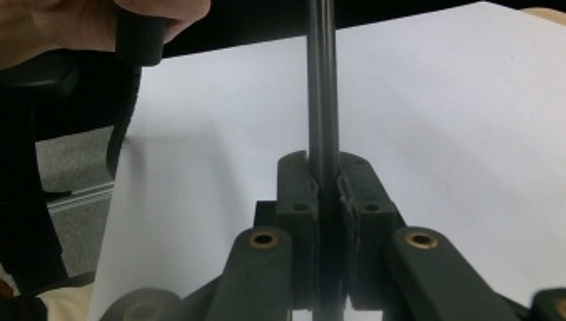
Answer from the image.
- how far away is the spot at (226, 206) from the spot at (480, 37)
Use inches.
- About 14.3 inches
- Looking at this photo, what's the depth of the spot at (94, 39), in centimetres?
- About 22.1 centimetres
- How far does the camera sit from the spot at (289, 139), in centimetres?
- About 29.4 centimetres
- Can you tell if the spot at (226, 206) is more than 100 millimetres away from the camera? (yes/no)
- Yes
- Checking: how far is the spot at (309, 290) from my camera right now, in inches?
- About 3.0 inches
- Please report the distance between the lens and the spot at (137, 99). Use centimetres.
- About 38.4 centimetres
